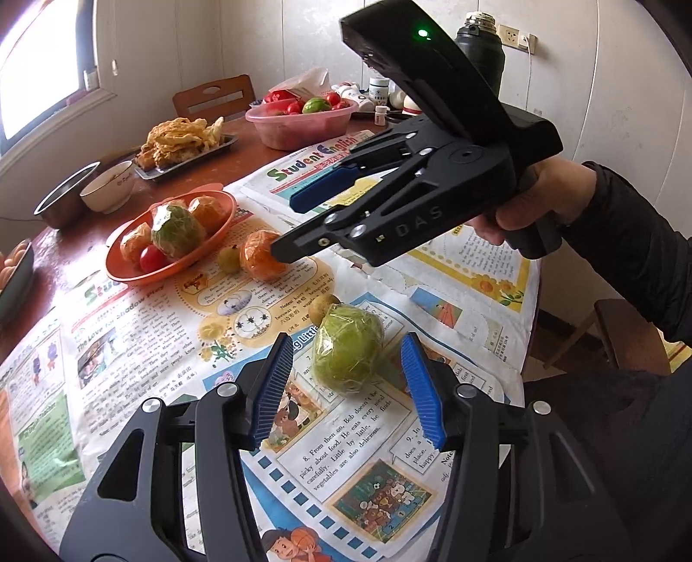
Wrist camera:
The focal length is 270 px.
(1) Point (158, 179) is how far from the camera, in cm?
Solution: I'd estimate 36.8 cm.
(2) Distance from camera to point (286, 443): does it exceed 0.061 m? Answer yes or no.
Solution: yes
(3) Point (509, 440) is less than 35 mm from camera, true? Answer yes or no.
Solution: no
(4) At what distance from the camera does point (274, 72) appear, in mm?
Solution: Maybe 925 mm.
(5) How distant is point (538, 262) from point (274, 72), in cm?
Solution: Close to 126.7 cm.
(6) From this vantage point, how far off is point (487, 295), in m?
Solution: Close to 0.202 m.
